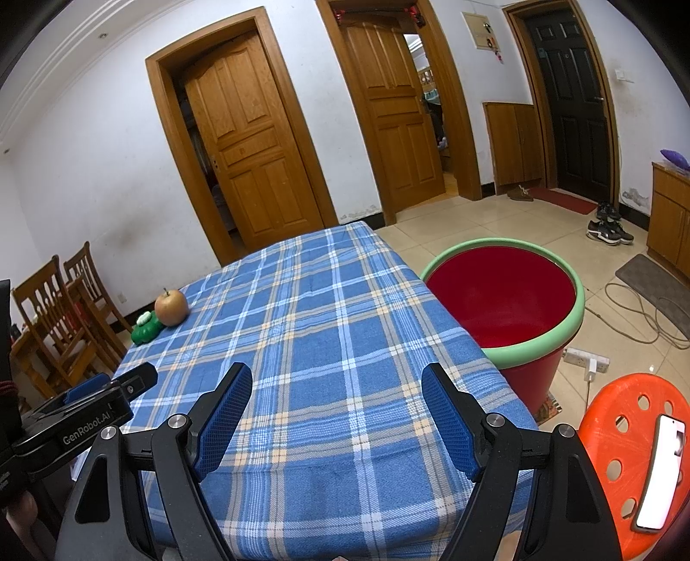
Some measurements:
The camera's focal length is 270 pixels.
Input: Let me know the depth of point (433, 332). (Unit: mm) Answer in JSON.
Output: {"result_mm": 253}
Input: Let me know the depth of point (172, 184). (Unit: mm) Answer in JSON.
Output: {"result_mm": 1559}
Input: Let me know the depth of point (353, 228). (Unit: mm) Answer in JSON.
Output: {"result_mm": 557}
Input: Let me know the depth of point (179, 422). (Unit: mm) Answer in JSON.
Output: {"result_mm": 68}
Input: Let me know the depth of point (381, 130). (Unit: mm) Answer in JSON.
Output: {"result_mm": 1898}
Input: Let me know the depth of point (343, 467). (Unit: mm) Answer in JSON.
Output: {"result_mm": 164}
